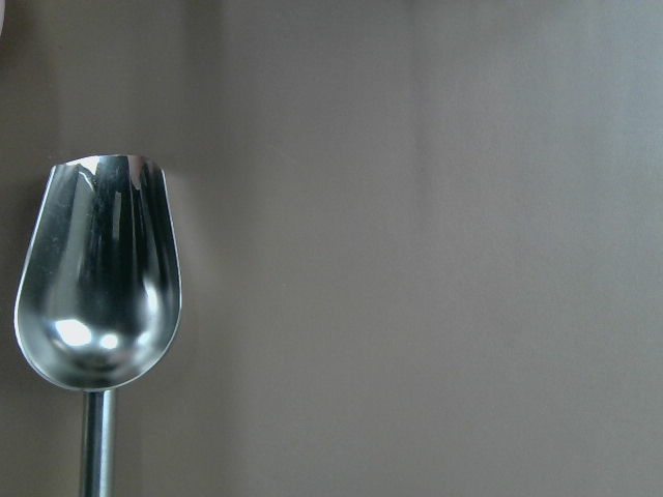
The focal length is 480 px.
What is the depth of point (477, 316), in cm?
34.0
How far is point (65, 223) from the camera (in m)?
0.299
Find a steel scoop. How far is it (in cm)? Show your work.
Location: (98, 274)
Edges: (15, 303), (171, 342)
Span in the image = sqrt((171 - 15)**2 + (342 - 303)**2) = 161 px
True span ~ 9.6 cm
Depth = focal length * true span / span in the image = 480 * 9.6 / 161 = 28.6 cm
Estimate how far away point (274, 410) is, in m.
0.334
